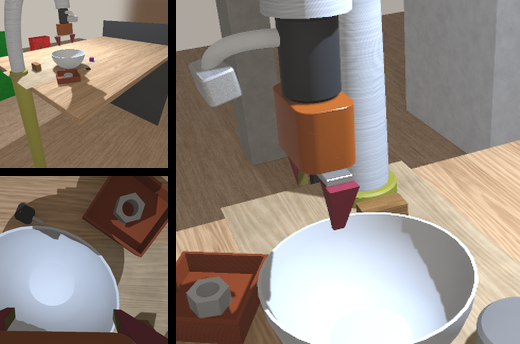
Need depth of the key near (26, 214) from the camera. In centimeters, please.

23.9cm.

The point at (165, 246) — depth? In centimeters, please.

25.9cm.

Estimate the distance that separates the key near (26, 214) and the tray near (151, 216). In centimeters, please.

20.1cm.

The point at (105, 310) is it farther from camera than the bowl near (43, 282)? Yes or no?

No.

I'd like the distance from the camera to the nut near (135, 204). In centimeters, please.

23.0cm.

